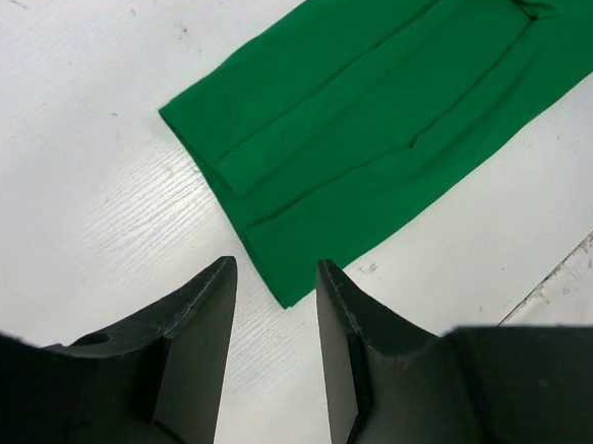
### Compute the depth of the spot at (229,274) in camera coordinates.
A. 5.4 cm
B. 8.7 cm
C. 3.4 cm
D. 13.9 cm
D. 13.9 cm

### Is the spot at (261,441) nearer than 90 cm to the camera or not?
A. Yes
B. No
A. Yes

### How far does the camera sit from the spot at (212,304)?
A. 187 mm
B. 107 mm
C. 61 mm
B. 107 mm

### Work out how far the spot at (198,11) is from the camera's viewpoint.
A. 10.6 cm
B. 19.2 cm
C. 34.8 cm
C. 34.8 cm

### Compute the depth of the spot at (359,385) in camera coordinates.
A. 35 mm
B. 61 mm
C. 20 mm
B. 61 mm

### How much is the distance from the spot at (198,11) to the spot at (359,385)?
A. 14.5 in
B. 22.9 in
A. 14.5 in

